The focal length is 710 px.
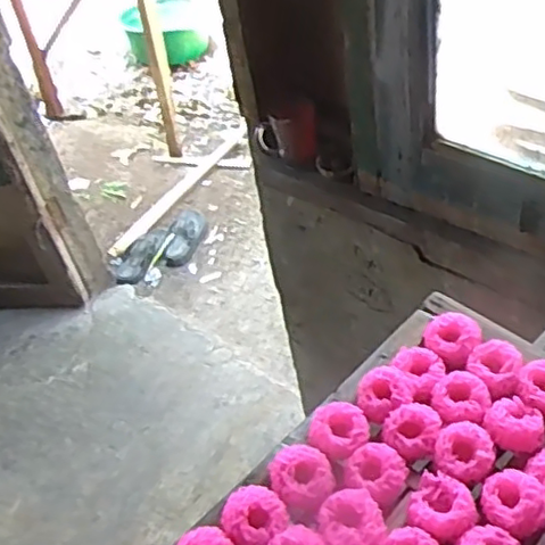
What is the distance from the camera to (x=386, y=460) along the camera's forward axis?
589 mm

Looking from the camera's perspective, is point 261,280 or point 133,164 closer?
point 261,280

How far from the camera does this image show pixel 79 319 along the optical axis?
6.964 feet

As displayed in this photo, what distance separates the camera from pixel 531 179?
2.785ft

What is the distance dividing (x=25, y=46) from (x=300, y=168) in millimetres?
1906

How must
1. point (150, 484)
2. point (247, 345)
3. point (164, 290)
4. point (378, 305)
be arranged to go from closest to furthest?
point (378, 305) → point (150, 484) → point (247, 345) → point (164, 290)

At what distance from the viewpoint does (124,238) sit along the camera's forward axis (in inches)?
90.73

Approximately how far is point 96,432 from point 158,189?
91.8cm

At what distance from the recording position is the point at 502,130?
130.8 cm

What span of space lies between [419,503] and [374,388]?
4.59 inches

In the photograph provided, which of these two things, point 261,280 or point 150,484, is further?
point 261,280

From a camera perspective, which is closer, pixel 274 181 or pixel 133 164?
pixel 274 181

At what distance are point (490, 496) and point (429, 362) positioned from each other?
144 mm

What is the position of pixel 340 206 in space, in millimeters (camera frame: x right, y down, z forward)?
(103, -98, 1073)

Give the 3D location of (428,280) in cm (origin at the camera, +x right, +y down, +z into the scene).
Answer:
(23.2, 1.2, 104.5)

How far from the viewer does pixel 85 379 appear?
199.9 centimetres

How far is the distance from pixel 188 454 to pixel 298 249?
0.73m

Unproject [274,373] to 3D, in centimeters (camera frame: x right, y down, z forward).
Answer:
(0.7, 26.4, 185.3)

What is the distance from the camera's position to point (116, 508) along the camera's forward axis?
168.0 centimetres

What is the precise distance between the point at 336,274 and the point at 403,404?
0.54 m

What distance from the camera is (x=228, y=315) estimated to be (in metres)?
2.03

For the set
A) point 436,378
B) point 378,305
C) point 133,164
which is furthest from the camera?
point 133,164

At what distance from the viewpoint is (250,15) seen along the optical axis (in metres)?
1.02
